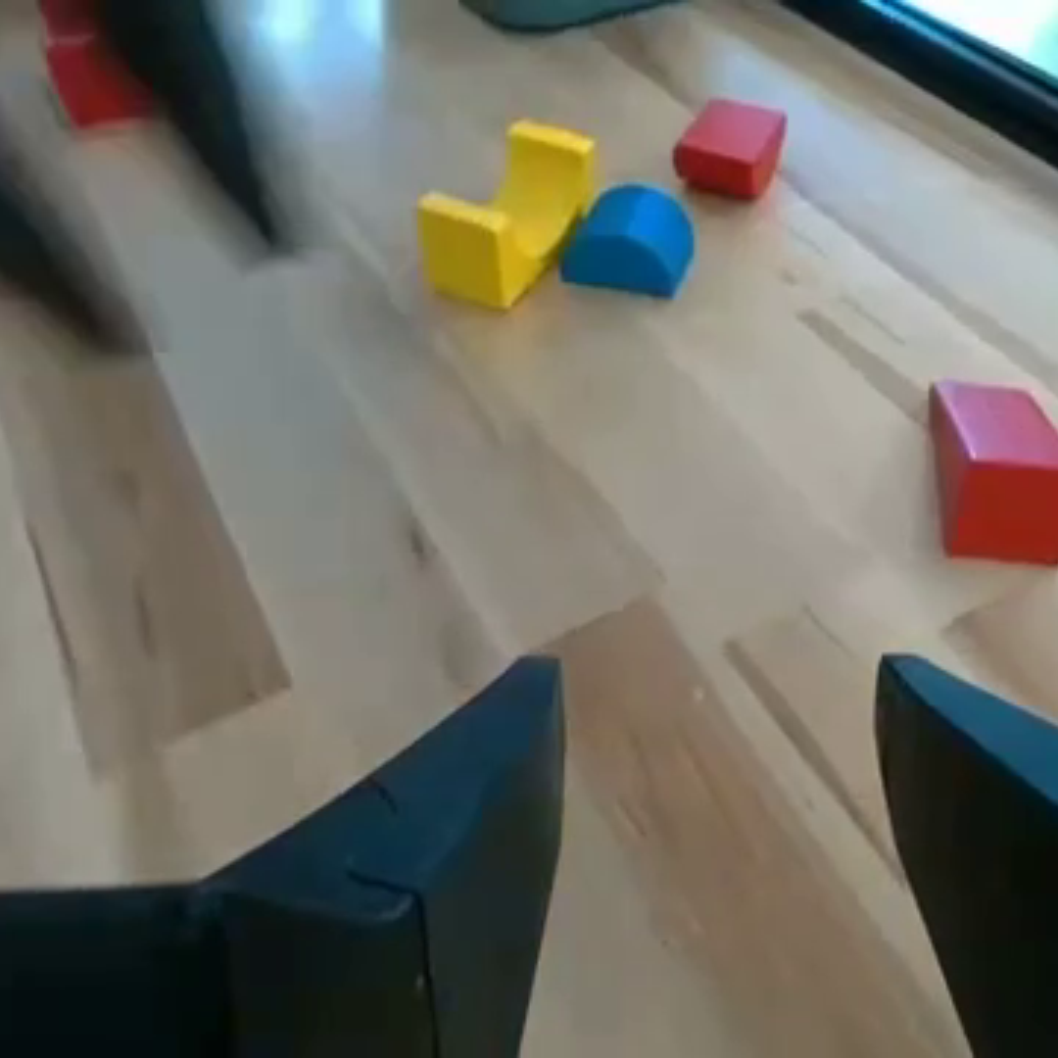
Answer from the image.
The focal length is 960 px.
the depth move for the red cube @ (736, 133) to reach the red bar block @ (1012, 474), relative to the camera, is closer
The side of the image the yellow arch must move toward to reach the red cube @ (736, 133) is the right.
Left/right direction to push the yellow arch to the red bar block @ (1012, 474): right.
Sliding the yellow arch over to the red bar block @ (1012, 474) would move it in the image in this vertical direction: down.
